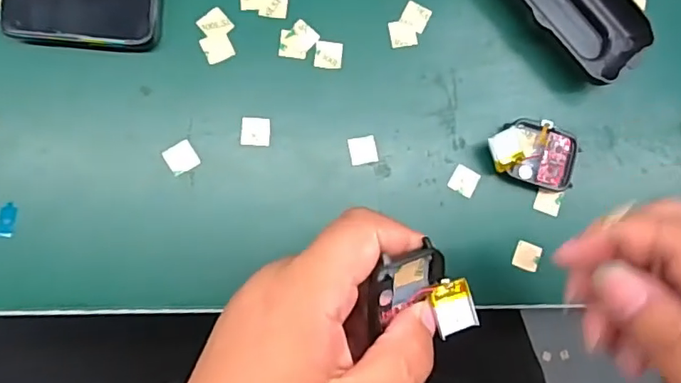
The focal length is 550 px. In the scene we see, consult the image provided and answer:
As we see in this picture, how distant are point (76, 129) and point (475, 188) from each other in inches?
8.78

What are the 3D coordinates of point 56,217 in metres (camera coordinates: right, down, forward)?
(-0.151, 0.013, 0.316)

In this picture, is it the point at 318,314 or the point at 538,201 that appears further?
the point at 538,201

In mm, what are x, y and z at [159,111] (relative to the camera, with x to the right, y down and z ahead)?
(-99, -45, 316)

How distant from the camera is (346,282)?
21.0 centimetres

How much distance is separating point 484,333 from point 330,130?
165 millimetres

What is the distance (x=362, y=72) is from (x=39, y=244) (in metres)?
0.198

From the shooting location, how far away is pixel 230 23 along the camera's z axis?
0.321m

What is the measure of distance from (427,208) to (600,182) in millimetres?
109

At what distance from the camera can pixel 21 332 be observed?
0.441 meters

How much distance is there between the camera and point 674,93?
12.97 inches

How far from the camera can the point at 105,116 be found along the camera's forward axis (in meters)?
0.314

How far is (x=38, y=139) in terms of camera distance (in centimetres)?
31.3

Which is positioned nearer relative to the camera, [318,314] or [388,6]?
[318,314]

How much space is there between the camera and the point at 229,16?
0.320 meters

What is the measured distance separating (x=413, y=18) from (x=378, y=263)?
169 millimetres

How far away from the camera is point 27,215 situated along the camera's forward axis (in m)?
0.315

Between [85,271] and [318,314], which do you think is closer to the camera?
[318,314]

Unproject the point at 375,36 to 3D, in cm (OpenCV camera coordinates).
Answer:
(2.1, -9.2, 32.3)

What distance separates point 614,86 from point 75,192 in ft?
1.054

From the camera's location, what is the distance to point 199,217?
1.035 ft
